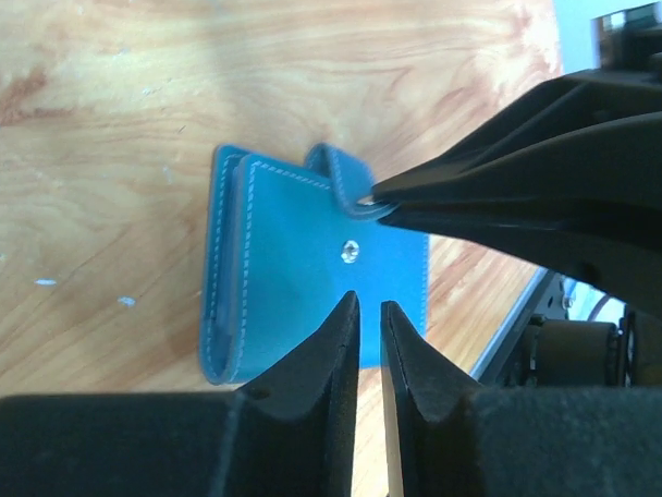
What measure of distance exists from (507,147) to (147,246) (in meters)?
0.115

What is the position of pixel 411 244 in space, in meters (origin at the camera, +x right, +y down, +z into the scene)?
(0.037, -0.002, 0.212)

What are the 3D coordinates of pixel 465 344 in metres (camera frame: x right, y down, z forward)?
(0.085, 0.061, 0.292)

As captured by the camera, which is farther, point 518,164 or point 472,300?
point 472,300

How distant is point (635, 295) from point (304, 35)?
0.157 metres

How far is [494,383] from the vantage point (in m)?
0.310

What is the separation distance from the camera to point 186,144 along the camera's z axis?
15.4 cm

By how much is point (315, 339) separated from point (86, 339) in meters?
0.066

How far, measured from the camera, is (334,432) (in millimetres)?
75

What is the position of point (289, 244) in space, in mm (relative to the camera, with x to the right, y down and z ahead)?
(-14, -1, 162)

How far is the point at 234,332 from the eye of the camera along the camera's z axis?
15.0 centimetres

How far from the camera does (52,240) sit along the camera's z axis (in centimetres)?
12.6

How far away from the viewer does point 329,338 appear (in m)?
0.107

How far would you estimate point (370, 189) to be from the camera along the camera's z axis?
0.189 meters

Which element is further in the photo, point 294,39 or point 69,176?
point 294,39

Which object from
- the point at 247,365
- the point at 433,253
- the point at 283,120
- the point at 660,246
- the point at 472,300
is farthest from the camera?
the point at 472,300

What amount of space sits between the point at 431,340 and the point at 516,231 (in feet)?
0.459

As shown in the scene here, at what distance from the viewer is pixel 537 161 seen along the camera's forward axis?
0.393ft

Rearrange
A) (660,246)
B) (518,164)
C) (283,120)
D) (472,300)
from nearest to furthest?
(660,246) → (518,164) → (283,120) → (472,300)

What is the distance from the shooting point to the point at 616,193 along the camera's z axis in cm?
10.4

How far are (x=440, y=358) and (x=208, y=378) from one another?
8.4cm

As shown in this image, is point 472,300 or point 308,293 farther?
point 472,300

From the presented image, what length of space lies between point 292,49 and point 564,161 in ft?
0.398
